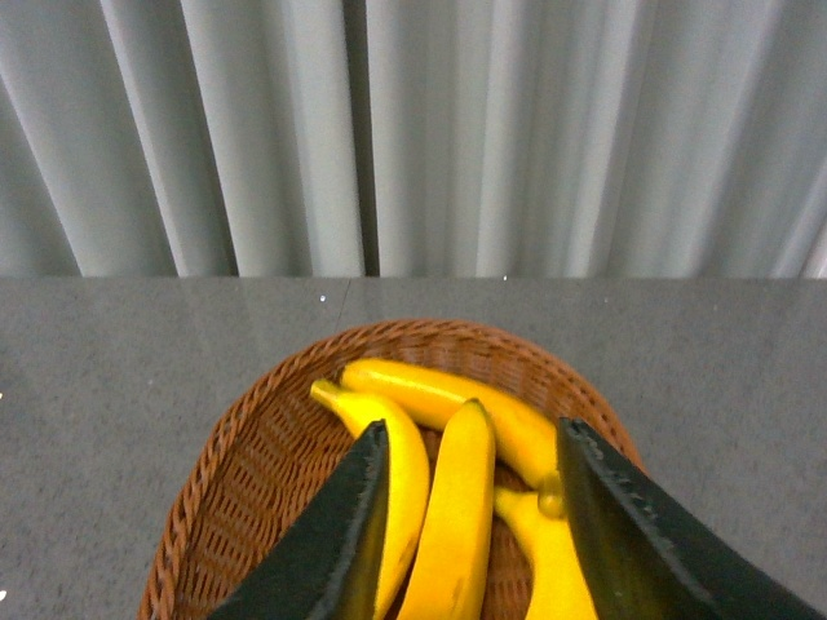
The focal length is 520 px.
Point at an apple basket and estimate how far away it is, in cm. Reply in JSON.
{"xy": [274, 448], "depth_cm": 34.9}
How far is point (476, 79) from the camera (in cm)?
52.3
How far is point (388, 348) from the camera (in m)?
0.408
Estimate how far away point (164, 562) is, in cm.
24.7
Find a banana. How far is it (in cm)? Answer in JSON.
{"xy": [446, 587], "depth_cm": 25.3}
